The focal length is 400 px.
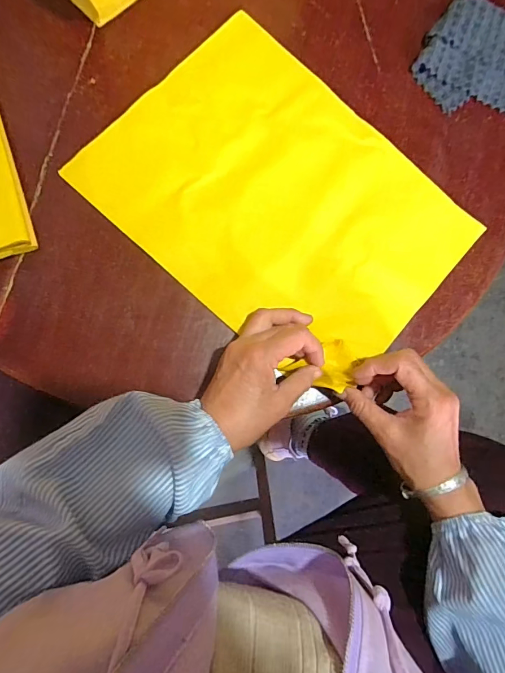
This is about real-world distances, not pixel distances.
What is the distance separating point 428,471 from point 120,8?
550mm

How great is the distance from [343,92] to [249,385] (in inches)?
13.85

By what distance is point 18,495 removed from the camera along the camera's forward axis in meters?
0.284

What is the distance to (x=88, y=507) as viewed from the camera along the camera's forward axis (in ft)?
0.878

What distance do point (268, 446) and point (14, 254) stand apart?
58.3 centimetres

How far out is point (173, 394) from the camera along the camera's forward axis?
388 millimetres

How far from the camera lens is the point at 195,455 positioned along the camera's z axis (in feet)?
0.993

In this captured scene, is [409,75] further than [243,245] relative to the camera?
Yes

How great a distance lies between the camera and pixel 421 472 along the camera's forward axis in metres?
0.335

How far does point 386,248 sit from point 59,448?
0.355m

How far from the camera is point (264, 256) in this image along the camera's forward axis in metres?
0.411

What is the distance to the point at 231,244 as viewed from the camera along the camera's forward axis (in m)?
0.409

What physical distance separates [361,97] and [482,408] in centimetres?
81.0

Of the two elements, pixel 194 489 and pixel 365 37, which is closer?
pixel 194 489

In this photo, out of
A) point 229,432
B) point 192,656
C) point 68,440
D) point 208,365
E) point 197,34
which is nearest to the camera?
point 192,656

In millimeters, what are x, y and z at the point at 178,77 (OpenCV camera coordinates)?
(-77, -268, 419)

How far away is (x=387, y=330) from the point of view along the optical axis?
41.0 cm

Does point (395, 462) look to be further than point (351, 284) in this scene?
No

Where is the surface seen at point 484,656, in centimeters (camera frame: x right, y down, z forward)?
(17.2, 23.6, 29.0)

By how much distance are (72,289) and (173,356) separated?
0.116 m

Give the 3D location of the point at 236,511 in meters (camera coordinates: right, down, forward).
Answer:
(-0.029, 0.339, 0.776)

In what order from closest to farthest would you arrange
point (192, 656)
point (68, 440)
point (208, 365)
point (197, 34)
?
point (192, 656) → point (68, 440) → point (208, 365) → point (197, 34)

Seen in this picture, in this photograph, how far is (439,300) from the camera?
1.407 ft
